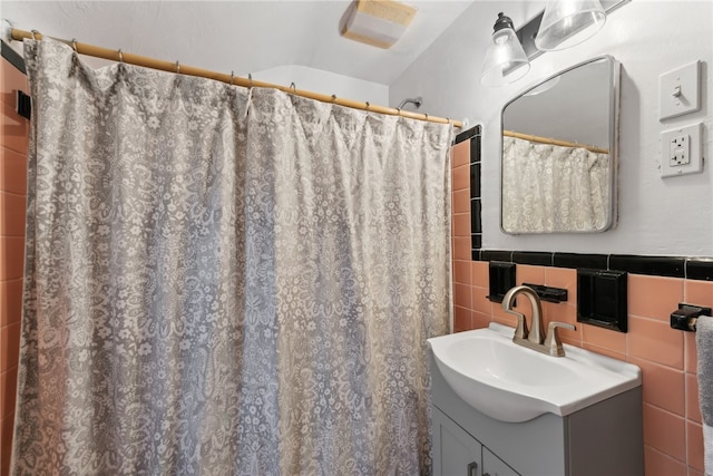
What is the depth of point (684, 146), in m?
0.75
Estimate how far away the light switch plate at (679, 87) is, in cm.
75.2
